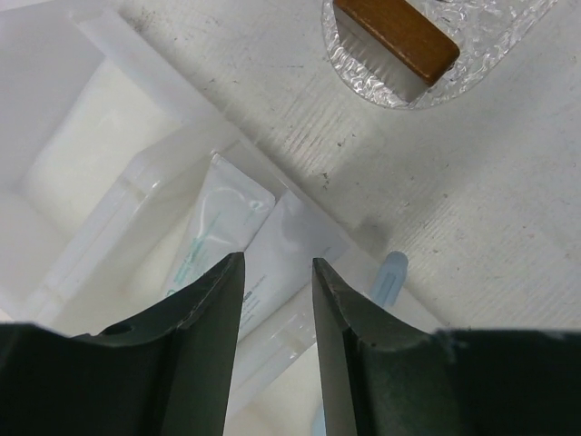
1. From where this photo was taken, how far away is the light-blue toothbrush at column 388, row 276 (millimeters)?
The depth is 211 mm.
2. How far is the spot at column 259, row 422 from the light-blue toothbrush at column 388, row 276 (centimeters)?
approx 19.0 cm
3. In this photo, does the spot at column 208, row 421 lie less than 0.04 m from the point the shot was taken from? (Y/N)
N
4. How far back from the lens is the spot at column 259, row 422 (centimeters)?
30.6 cm.
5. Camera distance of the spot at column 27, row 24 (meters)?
The depth is 0.271 m.
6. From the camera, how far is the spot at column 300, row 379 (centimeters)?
Around 29.1 cm.
